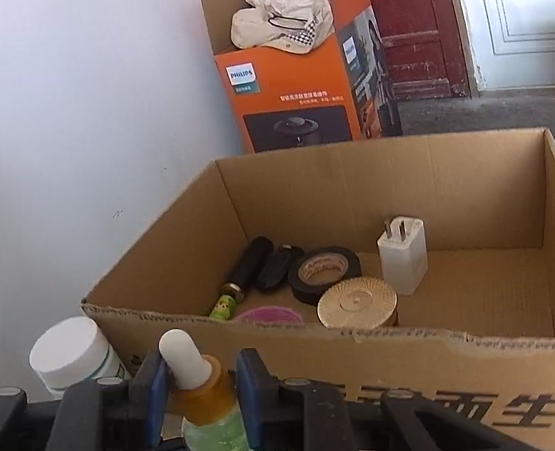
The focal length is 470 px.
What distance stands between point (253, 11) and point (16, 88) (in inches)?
30.52

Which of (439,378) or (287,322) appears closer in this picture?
(439,378)

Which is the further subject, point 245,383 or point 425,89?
point 425,89

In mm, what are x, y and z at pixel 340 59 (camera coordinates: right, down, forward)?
(191, -472, 1290)

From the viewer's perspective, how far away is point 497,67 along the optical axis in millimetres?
1877

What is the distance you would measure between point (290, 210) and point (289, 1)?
1.168 meters

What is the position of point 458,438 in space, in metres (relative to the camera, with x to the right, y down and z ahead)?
(0.034, 0.037, 0.075)

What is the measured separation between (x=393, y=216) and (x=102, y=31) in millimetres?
1082

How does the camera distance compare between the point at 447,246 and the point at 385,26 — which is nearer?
the point at 447,246

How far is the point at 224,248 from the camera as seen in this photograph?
0.466 metres

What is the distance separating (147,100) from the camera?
1.322 metres

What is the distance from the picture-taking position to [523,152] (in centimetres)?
35.5

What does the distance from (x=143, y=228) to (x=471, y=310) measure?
1.056m

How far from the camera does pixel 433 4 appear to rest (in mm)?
1829

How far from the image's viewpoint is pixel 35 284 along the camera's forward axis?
94.9 cm

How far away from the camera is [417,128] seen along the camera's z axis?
1.842 m

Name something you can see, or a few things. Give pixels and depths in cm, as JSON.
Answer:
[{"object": "box", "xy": [383, 369], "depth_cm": 23.1}, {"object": "white charger", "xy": [402, 246], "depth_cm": 38.0}]

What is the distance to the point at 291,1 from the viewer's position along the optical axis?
1.398 metres
